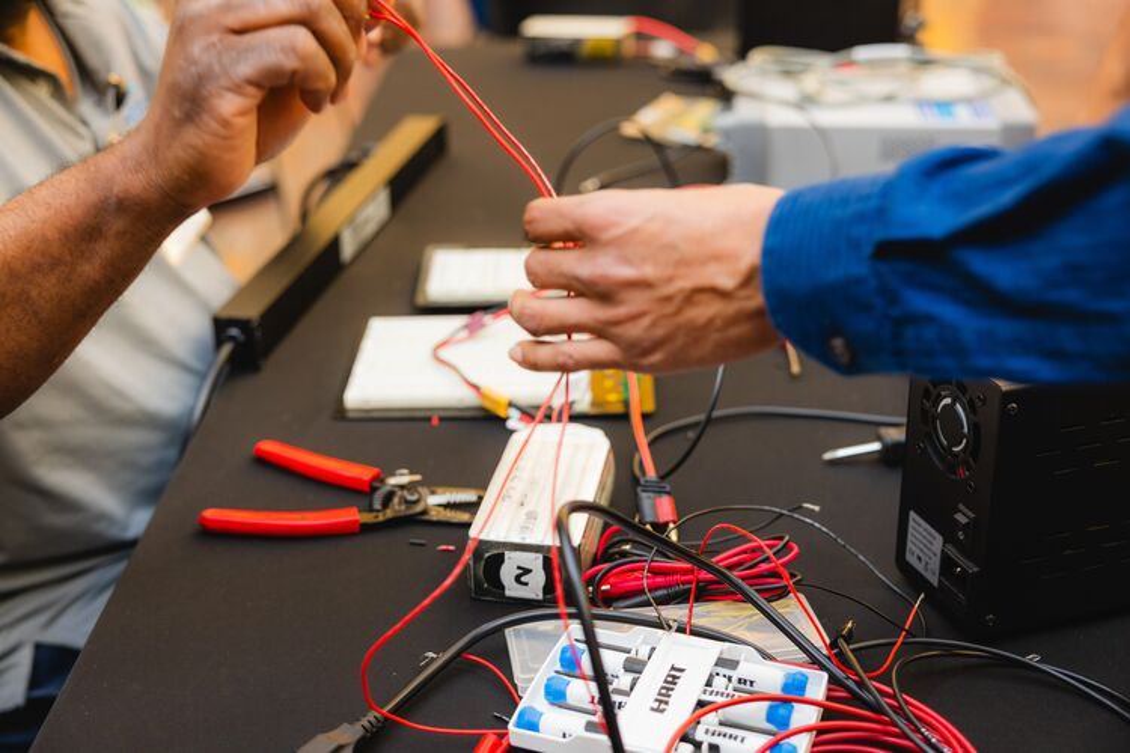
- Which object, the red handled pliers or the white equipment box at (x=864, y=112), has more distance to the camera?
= white equipment box
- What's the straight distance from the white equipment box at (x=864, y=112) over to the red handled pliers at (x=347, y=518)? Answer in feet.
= 2.5
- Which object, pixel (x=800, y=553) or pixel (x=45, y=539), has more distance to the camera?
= pixel (x=45, y=539)
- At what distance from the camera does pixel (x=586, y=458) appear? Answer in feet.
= 3.9
